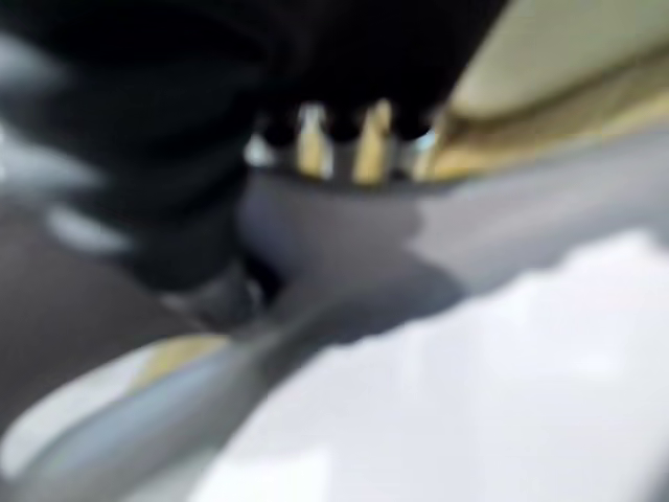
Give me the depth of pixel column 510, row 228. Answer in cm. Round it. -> 9 cm
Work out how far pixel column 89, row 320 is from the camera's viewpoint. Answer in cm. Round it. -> 11 cm
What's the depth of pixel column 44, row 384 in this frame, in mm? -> 117 mm
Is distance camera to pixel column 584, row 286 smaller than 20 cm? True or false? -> true
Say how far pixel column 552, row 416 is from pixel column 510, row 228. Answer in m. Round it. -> 0.06 m
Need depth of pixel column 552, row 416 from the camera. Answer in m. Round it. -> 0.10 m
